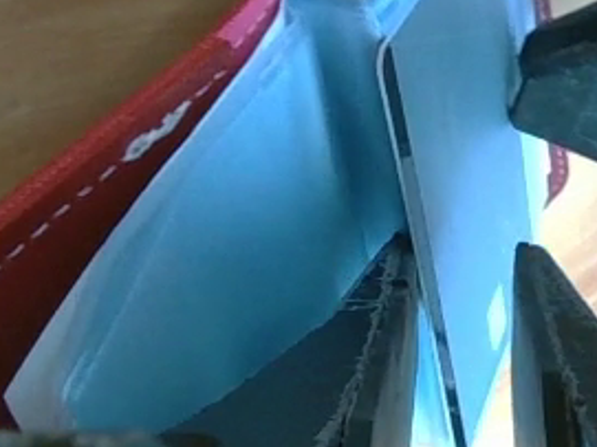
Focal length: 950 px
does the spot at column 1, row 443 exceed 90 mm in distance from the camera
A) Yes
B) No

B

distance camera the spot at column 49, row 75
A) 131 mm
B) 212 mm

A

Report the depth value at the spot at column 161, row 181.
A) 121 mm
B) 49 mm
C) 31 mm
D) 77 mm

A

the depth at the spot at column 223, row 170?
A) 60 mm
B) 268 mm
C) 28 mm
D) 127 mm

D

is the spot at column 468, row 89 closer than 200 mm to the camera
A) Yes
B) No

A

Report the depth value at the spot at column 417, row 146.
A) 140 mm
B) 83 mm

A

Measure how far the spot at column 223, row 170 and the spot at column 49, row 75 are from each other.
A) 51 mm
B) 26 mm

B

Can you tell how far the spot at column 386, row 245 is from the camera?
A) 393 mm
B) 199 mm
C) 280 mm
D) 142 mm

D

